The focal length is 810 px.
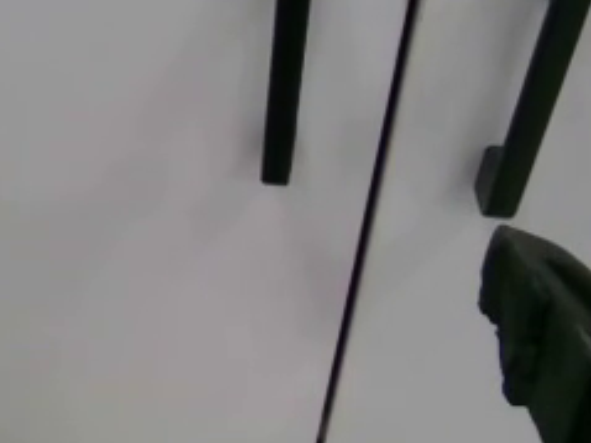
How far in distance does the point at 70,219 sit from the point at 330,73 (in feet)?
0.421

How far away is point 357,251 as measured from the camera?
36.1 centimetres

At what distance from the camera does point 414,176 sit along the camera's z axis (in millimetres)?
333

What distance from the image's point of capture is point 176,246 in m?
0.352

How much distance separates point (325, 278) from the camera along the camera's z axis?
0.361 m

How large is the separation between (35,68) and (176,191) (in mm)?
77

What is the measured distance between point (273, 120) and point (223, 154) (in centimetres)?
4.1

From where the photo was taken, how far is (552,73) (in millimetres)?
281

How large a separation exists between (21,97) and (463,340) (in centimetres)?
22.2

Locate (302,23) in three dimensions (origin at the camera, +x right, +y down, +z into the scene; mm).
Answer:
(1, -63, 268)

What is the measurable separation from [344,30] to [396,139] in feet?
0.162

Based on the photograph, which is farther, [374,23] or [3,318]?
[3,318]

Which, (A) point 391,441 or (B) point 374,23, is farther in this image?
(A) point 391,441

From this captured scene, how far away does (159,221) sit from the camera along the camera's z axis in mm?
343

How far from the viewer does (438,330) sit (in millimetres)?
380

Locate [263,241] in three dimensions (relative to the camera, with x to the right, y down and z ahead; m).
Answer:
(-0.015, 0.009, 0.349)

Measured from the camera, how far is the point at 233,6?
0.288 meters

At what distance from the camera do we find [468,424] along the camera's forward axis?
16.38 inches

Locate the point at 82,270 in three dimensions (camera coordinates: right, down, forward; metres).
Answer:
(-0.099, 0.023, 0.361)

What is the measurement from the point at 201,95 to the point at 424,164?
0.296 ft

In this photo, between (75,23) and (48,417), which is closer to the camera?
(75,23)
